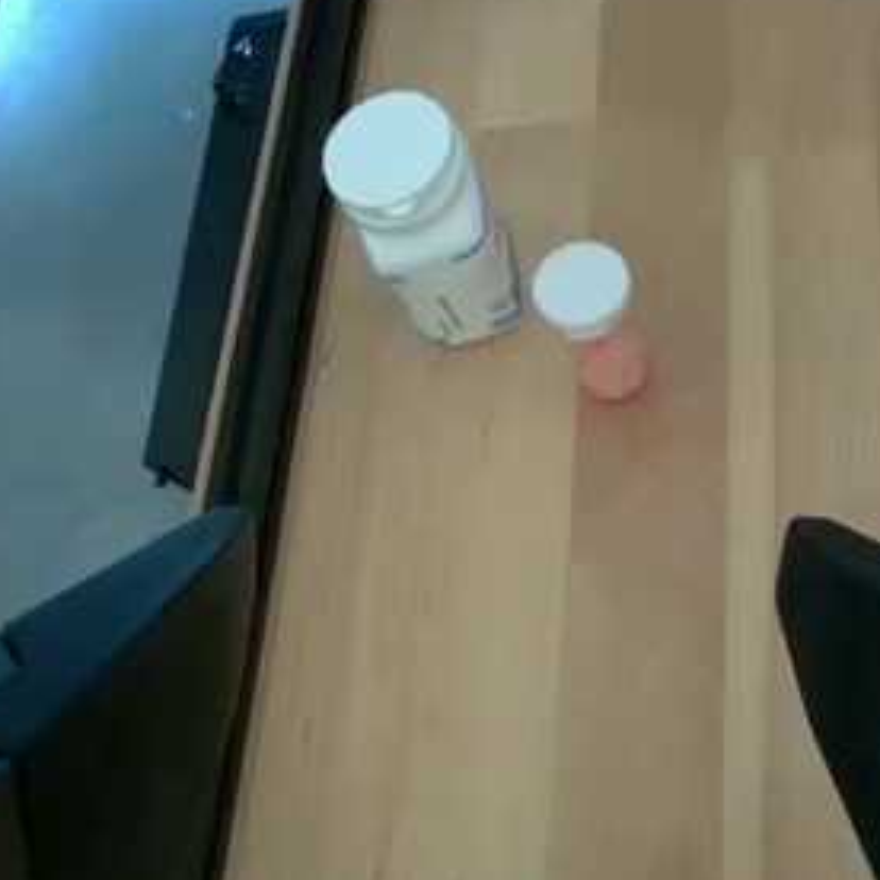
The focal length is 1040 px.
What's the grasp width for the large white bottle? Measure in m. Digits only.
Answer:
0.038
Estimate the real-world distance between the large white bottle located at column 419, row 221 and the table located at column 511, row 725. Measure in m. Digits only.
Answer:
0.149
